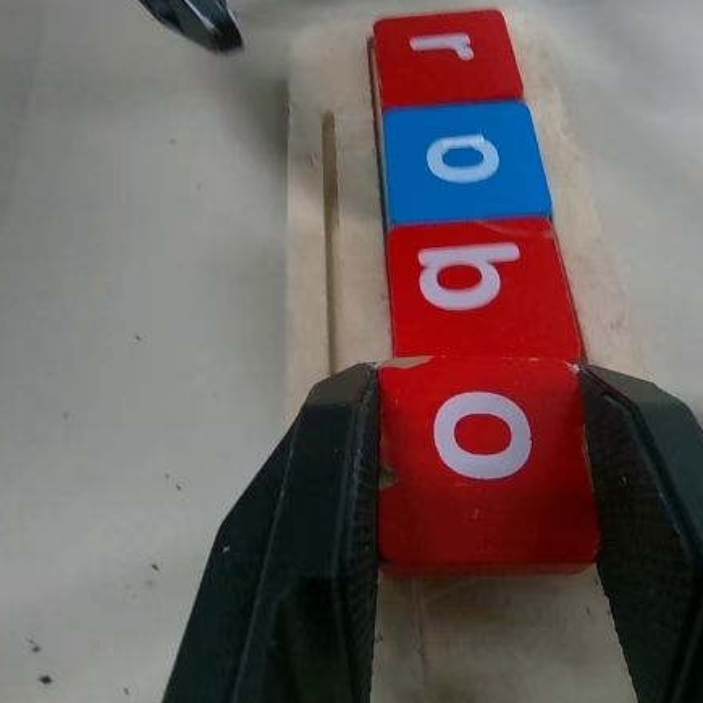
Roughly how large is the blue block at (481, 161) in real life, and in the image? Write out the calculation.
Physical span ≈ 2.9 cm
Endpoints: (385, 168), (540, 157)
Span in pixels = √((540 − 385)² + (168 − 157)²) = 155 px
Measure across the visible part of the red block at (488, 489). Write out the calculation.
Physical span ≈ 2.9 cm
Endpoints: (486, 360), (490, 573)
Span in pixels = √((490 − 486)² + (573 − 360)²) = 213 px
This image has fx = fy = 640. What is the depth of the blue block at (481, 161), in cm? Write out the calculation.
Distance = focal length × physical span / span in pixels = 640 × 2.9 / 155 = 12.0 cm
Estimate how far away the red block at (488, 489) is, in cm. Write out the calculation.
Distance = focal length × physical span / span in pixels = 640 × 2.9 / 213 = 8.7 cm
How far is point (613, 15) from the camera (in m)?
0.158
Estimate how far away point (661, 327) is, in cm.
11.6
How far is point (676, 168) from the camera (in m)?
0.134
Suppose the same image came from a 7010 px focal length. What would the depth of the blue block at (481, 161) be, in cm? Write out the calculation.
Distance = focal length × physical span / span in pixels = 7010 × 2.9 / 155 = 131.2 cm
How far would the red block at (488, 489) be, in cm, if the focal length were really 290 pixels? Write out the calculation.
Distance = focal length × physical span / span in pixels = 290 × 2.9 / 213 = 3.9 cm
